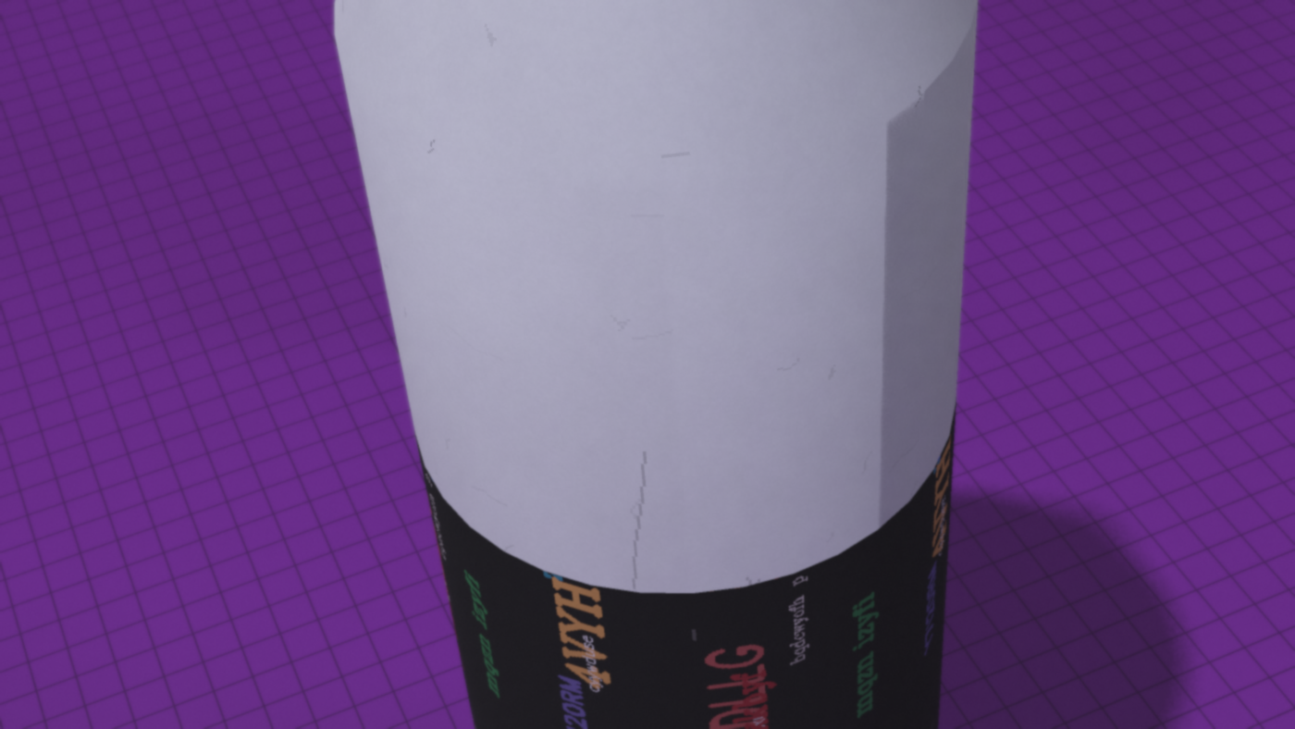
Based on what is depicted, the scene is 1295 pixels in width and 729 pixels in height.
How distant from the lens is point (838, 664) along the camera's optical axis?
331 millimetres

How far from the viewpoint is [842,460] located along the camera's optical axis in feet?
0.98

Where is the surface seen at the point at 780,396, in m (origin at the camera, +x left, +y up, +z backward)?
(-0.018, -0.004, -0.284)

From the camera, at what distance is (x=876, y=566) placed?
12.65 inches

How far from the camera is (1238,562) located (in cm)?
50.5

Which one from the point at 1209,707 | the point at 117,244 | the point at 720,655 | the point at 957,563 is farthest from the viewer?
the point at 117,244

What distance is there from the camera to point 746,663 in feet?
1.06

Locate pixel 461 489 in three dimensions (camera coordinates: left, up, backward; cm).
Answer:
(2.8, -1.9, -31.6)

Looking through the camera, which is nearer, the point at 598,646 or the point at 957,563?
the point at 598,646

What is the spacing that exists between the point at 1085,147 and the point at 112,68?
12.29 inches

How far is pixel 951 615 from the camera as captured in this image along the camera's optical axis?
49.9 cm

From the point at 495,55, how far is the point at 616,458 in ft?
0.21

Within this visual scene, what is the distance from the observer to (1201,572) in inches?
19.84

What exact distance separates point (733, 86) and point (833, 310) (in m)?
0.04

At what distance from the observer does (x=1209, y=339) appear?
0.56 m

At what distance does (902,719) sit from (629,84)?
0.488 feet

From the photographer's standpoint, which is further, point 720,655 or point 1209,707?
point 1209,707

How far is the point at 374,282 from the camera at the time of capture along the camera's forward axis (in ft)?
1.97

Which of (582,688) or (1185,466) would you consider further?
(1185,466)

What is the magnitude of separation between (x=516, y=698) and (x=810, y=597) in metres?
0.06

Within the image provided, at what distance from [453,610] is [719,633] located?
5.9 cm

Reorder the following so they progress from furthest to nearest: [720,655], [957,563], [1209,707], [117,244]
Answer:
[117,244] > [957,563] > [1209,707] > [720,655]

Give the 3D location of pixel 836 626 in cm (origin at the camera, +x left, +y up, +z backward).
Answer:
(-2.9, -4.1, -32.4)
